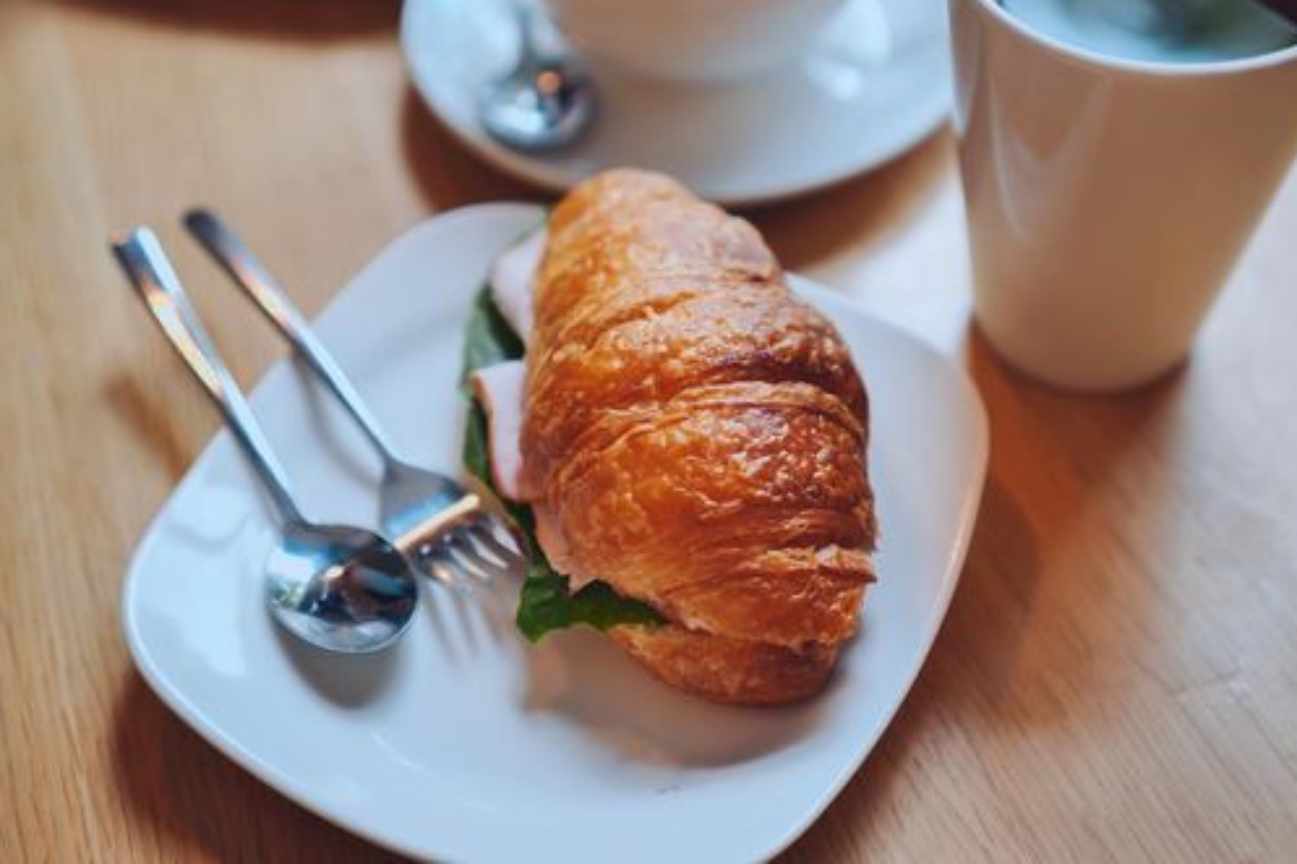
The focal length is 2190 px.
Operator: Please estimate the real-world length of the croissant sandwich at <677, 442>, taking its longest visible dimension.
Robot: 5.1 in
Operator: To grasp the croissant sandwich at <677, 442>, what opening width is needed?
Robot: 3.4 in
